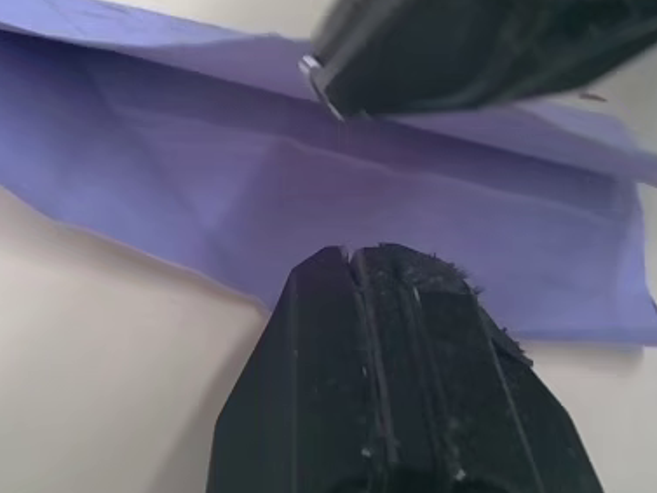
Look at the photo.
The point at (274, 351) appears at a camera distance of 7.0 cm.
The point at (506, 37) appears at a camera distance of 7.5 cm.
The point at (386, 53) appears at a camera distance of 7.7 cm.
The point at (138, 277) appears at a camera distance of 10.8 cm.
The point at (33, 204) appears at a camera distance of 10.3 cm.
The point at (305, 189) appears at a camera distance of 11.9 cm.
